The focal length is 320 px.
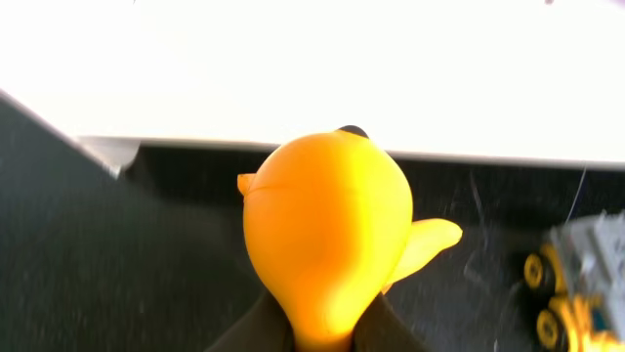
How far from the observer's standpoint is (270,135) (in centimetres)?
25.3

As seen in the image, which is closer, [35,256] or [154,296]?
[154,296]

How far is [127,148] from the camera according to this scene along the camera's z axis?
351 millimetres

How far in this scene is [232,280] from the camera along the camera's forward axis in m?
0.294

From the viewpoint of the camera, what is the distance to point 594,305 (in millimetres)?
206

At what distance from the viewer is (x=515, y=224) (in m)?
0.293

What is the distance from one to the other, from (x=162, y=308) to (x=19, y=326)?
13.8 centimetres

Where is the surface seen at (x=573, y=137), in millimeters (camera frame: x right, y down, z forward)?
(191, -28, 223)

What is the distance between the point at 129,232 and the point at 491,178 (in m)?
0.375

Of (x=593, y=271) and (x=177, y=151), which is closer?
(x=593, y=271)

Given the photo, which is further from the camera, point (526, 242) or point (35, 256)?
point (35, 256)

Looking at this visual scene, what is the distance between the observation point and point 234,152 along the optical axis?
0.363 m

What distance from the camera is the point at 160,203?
0.341 m

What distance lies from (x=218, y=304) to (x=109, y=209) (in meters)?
0.167

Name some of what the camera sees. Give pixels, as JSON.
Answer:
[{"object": "orange rubber toy", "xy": [327, 230]}, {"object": "white shelf", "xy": [341, 67]}]

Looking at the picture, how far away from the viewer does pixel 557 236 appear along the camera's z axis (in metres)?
0.236

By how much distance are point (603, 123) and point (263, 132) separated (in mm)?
248

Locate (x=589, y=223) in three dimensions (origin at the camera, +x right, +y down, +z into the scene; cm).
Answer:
(20.2, 3.3, 22.4)
